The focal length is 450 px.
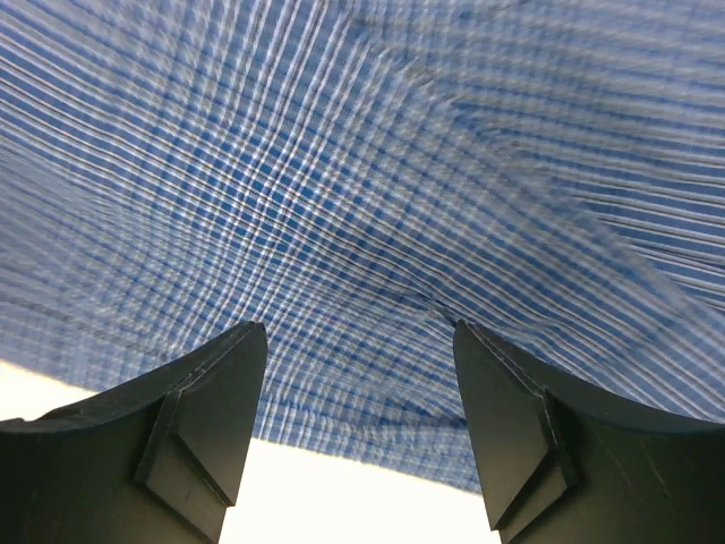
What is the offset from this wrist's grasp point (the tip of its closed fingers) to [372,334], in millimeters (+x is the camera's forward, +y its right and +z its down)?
(46, 8, 9)

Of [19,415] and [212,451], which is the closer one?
[212,451]

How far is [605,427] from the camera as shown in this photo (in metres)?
0.061

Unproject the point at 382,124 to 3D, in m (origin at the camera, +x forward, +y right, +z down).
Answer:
(0.164, 0.008, -0.054)

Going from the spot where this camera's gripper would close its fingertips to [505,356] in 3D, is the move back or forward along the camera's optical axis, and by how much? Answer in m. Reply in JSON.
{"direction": "back", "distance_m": 0.043}

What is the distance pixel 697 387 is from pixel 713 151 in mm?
95

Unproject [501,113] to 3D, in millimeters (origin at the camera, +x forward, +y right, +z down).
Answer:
(161, 51, -57)

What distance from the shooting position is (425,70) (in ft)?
0.524

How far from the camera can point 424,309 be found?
18.6cm

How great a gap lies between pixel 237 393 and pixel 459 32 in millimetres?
138

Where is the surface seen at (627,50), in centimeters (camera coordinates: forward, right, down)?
(15.1, 9.1, -7.5)

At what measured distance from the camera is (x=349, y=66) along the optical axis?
0.160 meters

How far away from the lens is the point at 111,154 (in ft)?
0.608

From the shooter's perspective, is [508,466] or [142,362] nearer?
[508,466]

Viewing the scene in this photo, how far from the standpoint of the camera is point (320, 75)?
0.162 meters

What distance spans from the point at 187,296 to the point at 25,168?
0.291 ft

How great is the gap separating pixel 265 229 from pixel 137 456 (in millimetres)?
128

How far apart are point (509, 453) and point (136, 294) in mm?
177

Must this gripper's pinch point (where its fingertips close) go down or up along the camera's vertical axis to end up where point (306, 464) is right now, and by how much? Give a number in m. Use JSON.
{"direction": "down", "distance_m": 0.084}

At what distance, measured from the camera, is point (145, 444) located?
0.068 meters

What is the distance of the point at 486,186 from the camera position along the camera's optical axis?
0.163 meters

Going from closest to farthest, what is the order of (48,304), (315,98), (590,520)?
1. (590,520)
2. (315,98)
3. (48,304)

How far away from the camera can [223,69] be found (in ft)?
0.543

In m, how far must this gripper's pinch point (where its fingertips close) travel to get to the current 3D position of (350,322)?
0.045

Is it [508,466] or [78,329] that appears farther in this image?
[78,329]

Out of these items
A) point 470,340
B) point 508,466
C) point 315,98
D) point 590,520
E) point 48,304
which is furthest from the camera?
point 48,304

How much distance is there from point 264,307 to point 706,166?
0.179 metres
